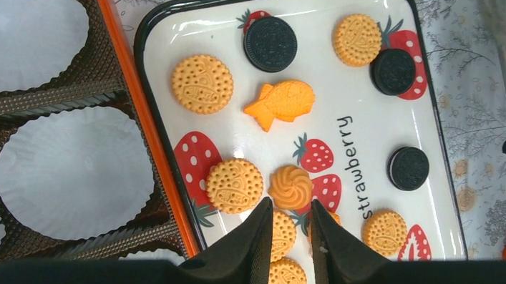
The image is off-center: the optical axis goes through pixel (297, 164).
Operator: I'm trying to figure out where the black cookie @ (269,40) is compared to the tips of the gripper fingers. Can you give me x, y, z in mm? The axes follow the camera: x right, y down, z forward.
Robot: (-22, -126, 115)
